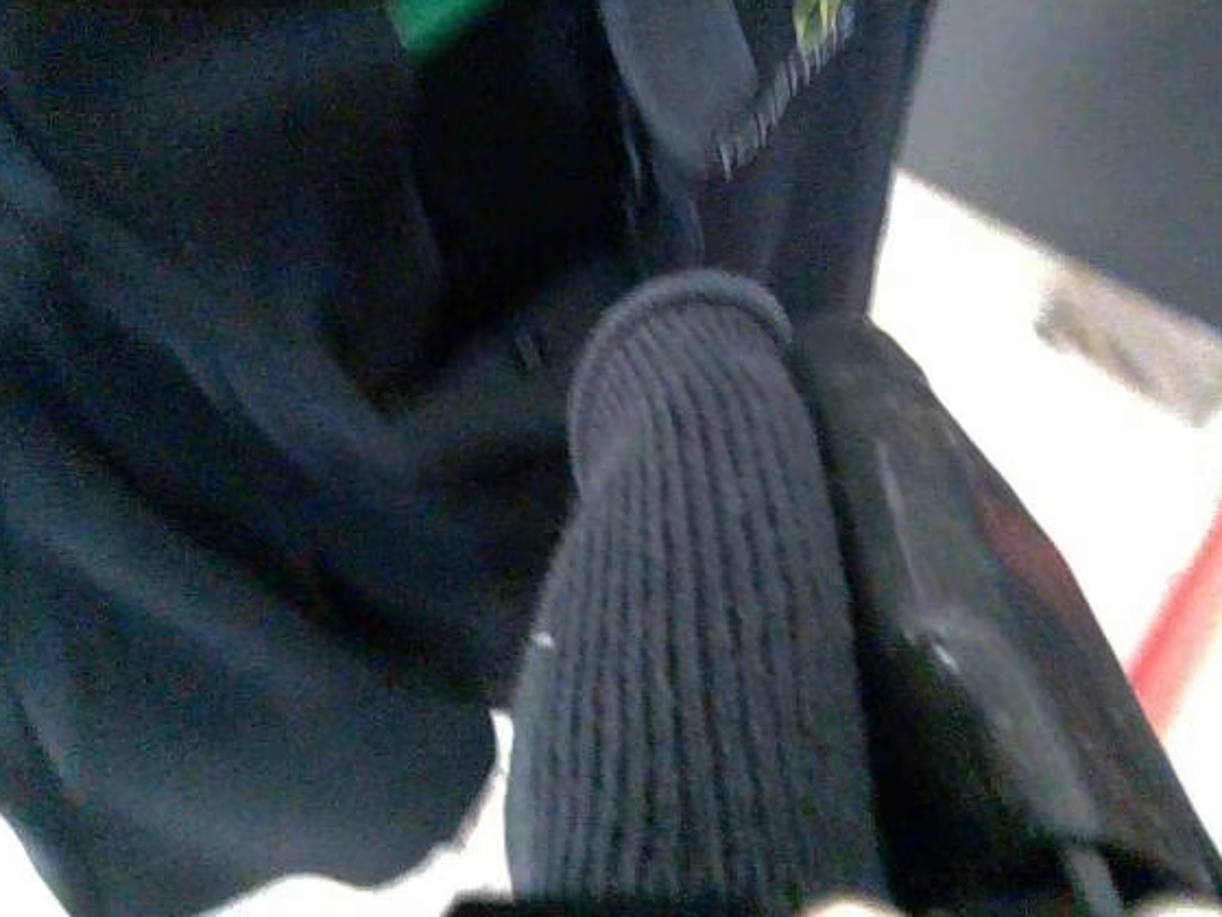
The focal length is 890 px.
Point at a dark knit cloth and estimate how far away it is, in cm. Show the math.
Pixel: (725, 577)
Edges: (537, 617), (843, 580)
Apparent size = √((843 - 537)² + (617 - 580)²) = 308 px
True size ≈ 2.1 cm
Depth = focal length × true size / apparent size = 890 × 2.1 / 308 = 6.1 cm
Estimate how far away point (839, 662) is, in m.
0.056
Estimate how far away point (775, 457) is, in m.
0.061
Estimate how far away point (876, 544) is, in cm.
6.0
